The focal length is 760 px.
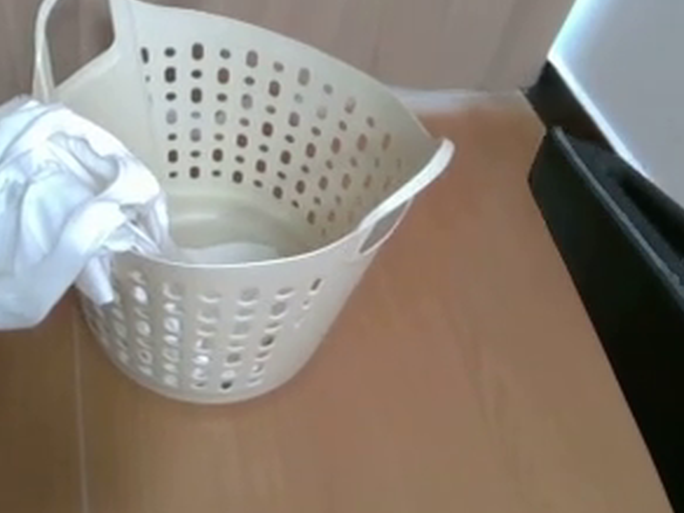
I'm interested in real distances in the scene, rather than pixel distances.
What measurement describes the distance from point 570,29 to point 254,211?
2.277 ft

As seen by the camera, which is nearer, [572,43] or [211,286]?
[211,286]

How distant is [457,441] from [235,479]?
0.26 meters

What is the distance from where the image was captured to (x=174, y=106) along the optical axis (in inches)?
37.49

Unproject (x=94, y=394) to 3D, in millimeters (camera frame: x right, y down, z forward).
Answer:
(-290, 164, 876)

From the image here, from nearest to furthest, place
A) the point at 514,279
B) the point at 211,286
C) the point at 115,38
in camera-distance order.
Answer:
1. the point at 211,286
2. the point at 115,38
3. the point at 514,279

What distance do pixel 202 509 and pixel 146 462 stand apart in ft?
0.27

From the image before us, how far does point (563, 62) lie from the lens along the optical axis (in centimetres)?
139.7

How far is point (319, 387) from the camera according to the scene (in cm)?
94.6

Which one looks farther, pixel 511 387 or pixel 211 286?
pixel 511 387

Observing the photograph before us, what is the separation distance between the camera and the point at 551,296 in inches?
43.85

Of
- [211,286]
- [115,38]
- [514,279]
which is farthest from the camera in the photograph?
[514,279]

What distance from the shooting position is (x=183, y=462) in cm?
84.6

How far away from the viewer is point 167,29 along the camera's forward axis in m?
0.88

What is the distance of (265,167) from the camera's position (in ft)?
3.29

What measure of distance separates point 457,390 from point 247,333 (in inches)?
13.90

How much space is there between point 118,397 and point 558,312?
23.46 inches

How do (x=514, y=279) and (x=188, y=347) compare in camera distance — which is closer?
(x=188, y=347)

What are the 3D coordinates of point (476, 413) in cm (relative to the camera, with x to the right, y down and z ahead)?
(15.5, 18.5, 96.9)

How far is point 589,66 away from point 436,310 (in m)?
0.56

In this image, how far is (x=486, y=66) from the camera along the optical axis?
1340mm

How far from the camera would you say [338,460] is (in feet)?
2.92

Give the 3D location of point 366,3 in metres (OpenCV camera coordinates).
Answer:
(0.037, -0.385, 1.154)
